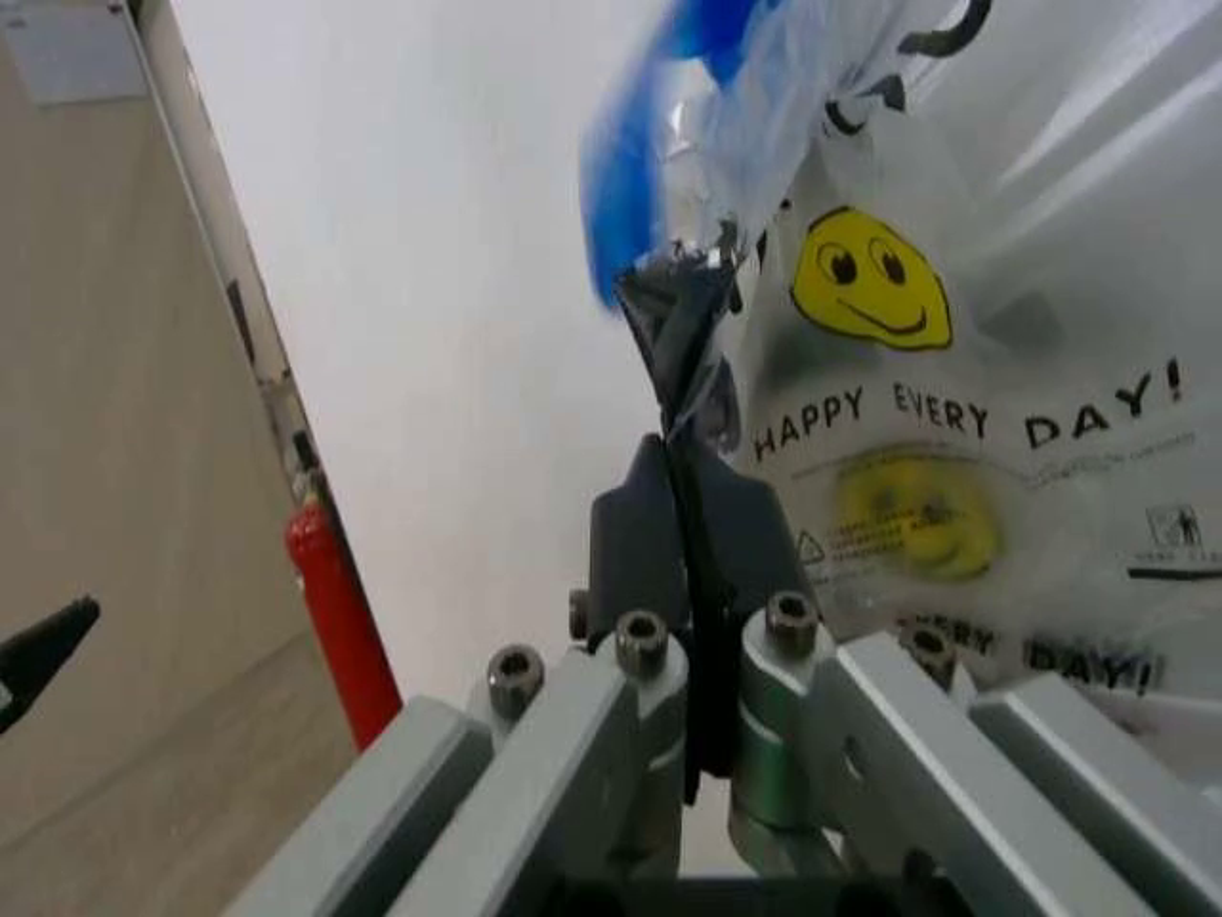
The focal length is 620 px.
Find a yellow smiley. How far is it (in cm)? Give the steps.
Pixel: (863, 285)
Edges: (801, 258), (946, 300)
Span in pixels = √((946 - 801)² + (300 - 258)²) = 151 px
Physical span ≈ 8.3 cm
Depth = focal length × physical span / span in pixels = 620 × 8.3 / 151 = 34.1 cm
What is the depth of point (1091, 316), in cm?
27.6
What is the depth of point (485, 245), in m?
0.566
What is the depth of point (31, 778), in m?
1.669
